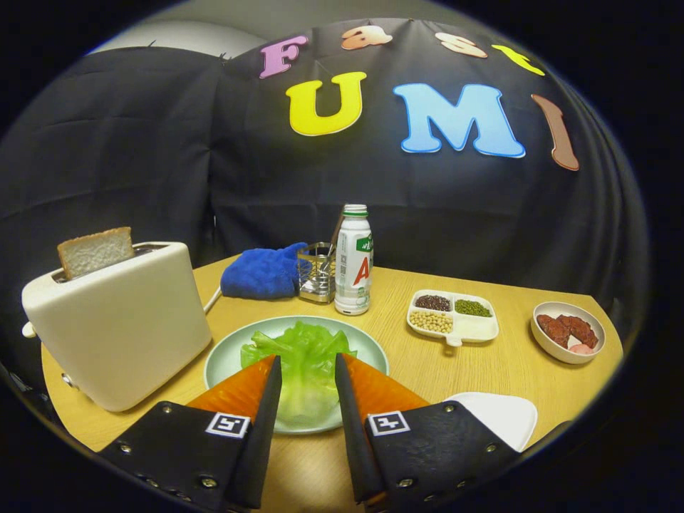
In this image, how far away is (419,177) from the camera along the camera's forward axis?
0.58 meters

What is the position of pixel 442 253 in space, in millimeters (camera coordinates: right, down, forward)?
(279, -12, 607)

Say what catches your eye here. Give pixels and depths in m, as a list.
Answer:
- plate [223,360]: 0.224 m

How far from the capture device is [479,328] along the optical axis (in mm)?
305

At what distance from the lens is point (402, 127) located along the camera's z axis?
561 mm

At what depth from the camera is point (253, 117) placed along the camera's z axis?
2.505 feet

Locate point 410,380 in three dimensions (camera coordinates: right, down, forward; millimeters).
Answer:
(85, 164, 228)

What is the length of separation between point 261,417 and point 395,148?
27.63 inches

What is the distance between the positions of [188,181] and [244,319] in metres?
0.91

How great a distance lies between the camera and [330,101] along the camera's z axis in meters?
0.63

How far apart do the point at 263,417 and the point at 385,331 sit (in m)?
0.30

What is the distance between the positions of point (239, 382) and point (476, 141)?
0.71 metres

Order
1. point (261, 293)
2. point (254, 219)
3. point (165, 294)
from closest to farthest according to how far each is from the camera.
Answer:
point (165, 294)
point (261, 293)
point (254, 219)

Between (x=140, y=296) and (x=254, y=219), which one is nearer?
(x=140, y=296)

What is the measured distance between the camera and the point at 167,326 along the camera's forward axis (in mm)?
194

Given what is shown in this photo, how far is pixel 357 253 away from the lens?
0.36m

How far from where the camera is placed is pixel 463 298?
0.41 meters

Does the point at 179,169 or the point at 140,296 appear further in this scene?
the point at 179,169
